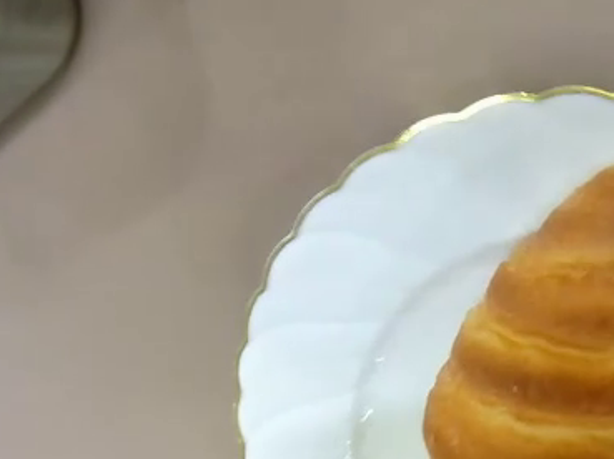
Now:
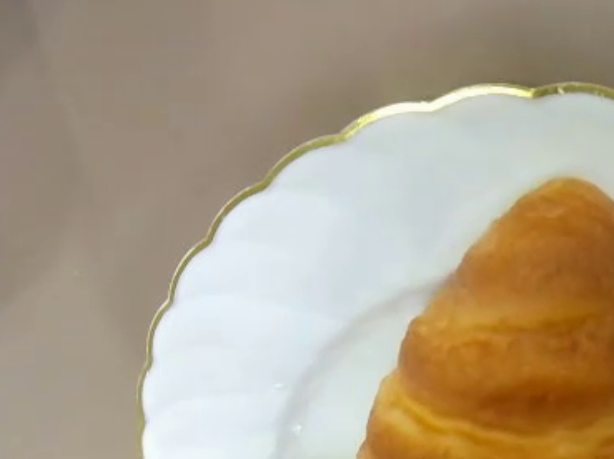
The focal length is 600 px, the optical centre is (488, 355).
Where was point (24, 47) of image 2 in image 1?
[167, 9]
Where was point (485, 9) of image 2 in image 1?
[575, 29]
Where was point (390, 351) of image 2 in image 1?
[474, 293]
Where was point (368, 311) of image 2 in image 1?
[461, 258]
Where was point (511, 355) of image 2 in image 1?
[584, 285]
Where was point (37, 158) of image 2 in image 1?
[170, 107]
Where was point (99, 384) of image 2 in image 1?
[198, 312]
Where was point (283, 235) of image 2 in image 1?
[401, 188]
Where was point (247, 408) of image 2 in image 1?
[343, 334]
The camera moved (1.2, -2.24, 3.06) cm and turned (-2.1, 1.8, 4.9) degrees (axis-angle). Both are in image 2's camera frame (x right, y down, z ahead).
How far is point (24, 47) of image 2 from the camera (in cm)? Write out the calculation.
Match in image 1: (167, 9)
Lens distortion: too large to triangulate
Depth by eye ≈ 11.7 cm
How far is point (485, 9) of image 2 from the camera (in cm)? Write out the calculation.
Match in image 1: (575, 29)
Lens distortion: too large to triangulate
Depth by eye ≈ 11.3 cm
